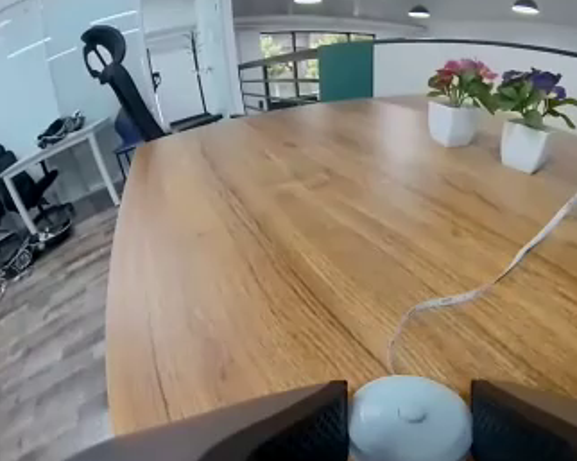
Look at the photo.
Estimate the camera's range to the thin white tape at x=518, y=259.
A: 16 centimeters
B: 32 centimeters
Answer:
A
The surface at x=217, y=79 or the surface at x=536, y=61, farther from camera?
A: the surface at x=217, y=79
B: the surface at x=536, y=61
Answer:
A
ok so the surface at x=445, y=164 and the surface at x=328, y=99, which one is further away from the camera in this shot
A: the surface at x=445, y=164
B: the surface at x=328, y=99
Answer:
B
How much farther than the surface at x=235, y=400 is the surface at x=206, y=67 from the camera?
A: 409 centimeters
B: 49 centimeters
C: 99 centimeters
D: 201 centimeters
Answer:
A
Need depth of the surface at x=516, y=327 from the camera.
A: 11 centimeters
B: 3 centimeters
C: 23 centimeters
D: 6 centimeters
Answer:
A
Straight-line distance, the surface at x=235, y=400 to the thin white tape at x=518, y=259?
A: 64 centimeters
B: 37 centimeters
C: 22 centimeters
Answer:
C
